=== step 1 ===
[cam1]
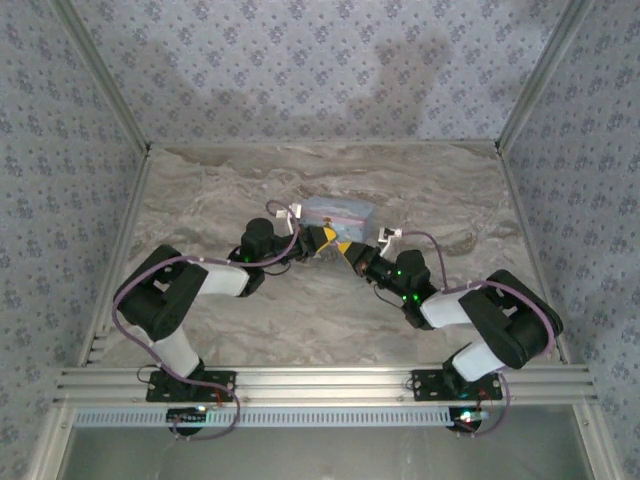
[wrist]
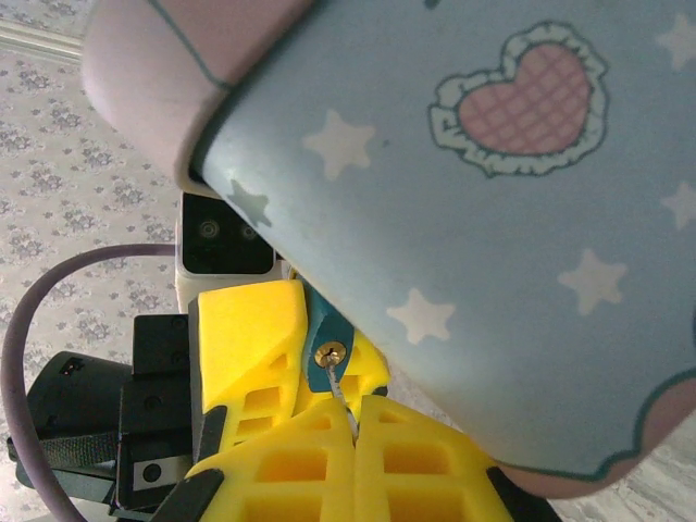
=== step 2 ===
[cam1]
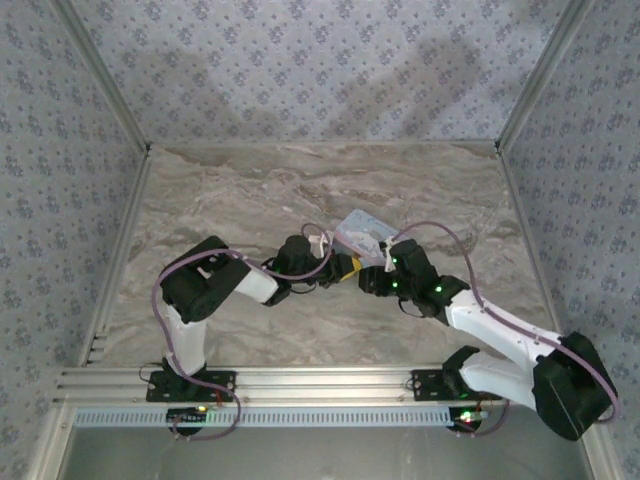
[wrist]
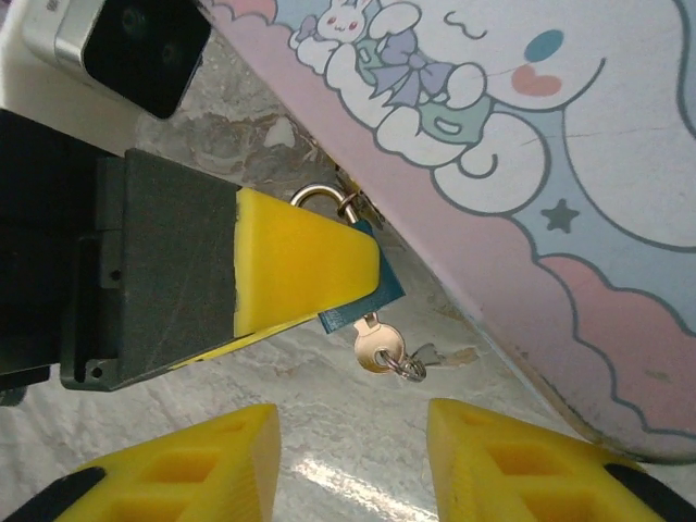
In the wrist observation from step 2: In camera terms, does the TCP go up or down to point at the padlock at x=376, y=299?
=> up
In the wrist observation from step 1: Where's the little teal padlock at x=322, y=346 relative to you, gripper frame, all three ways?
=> 0.8 centimetres left, 0.7 centimetres up, 1.8 centimetres forward
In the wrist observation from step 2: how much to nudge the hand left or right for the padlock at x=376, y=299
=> 0.6 centimetres right
